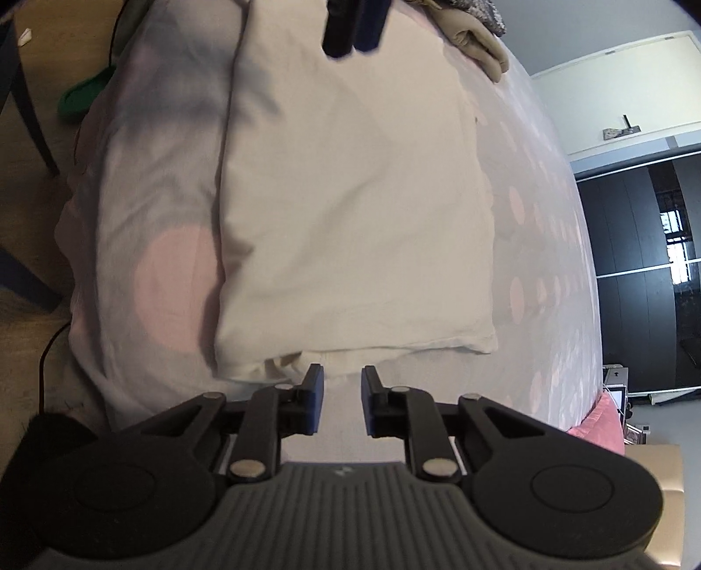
What's the depth of the spot at [422, 535] in this frame? Answer in meters.
Answer:
The camera is 0.041 m from the spot at [422, 535].
What's the depth of the spot at [447, 285] in this frame? Answer in meters.
Answer:
The camera is 0.325 m from the spot at [447, 285].
What's the depth of the spot at [146, 116] in this frame? Answer in meters.
Answer:
The camera is 0.150 m from the spot at [146, 116].
What's the depth of the spot at [117, 355] in this frame? Answer in meters.
Answer:
The camera is 0.141 m from the spot at [117, 355].
What's the depth of the spot at [383, 446] in this frame? Answer in meters.
Answer:
The camera is 0.250 m from the spot at [383, 446].
What's the depth of the spot at [261, 109] in this frame? Answer in meters.
Answer:
The camera is 0.197 m from the spot at [261, 109].
Give the depth of the spot at [131, 218] relative to the camera. Answer in meters.
Answer:
I'd say 0.148 m.
